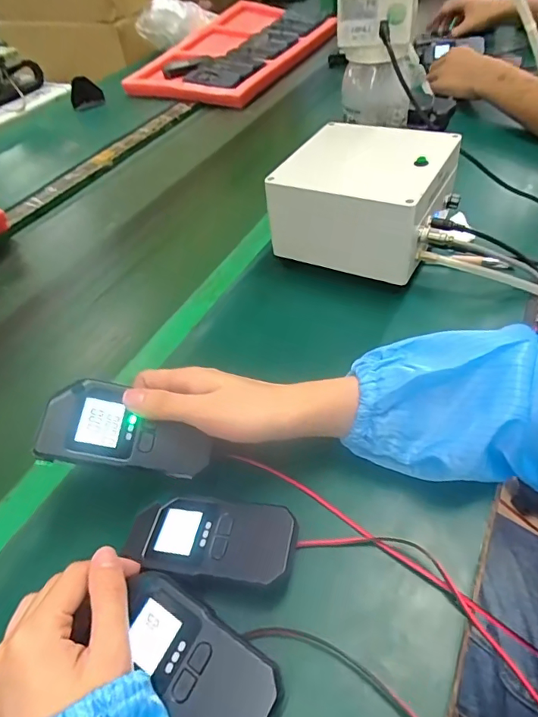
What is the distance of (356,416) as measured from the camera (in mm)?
334

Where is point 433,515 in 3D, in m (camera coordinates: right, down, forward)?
(0.120, 0.114, 0.340)

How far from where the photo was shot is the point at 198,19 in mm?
1167

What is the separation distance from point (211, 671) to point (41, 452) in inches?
6.68

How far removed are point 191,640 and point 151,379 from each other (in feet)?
0.567

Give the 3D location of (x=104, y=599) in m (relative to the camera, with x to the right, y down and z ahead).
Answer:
(-0.093, 0.136, 0.264)

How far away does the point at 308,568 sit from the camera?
1.049ft

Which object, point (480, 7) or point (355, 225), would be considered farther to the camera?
point (480, 7)

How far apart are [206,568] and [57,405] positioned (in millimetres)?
148

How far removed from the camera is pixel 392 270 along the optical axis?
46.9 cm

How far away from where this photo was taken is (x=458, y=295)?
49.0cm

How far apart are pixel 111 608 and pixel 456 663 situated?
0.201m

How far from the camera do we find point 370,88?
587 millimetres

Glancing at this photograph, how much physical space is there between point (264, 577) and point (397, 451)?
0.126 metres

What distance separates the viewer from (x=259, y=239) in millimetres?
564

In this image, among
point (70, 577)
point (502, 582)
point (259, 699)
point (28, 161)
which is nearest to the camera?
point (259, 699)

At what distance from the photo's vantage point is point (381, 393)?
1.068ft

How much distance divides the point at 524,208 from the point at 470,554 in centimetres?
41.8

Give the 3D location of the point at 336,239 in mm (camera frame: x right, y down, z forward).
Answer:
(69, -121, 475)

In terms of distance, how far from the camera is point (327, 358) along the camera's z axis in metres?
0.495

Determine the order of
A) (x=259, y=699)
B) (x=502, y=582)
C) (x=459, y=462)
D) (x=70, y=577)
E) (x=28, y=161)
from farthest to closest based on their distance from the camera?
(x=28, y=161) → (x=502, y=582) → (x=459, y=462) → (x=70, y=577) → (x=259, y=699)

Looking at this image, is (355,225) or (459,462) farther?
(355,225)

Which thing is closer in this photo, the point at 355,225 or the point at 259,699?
the point at 259,699
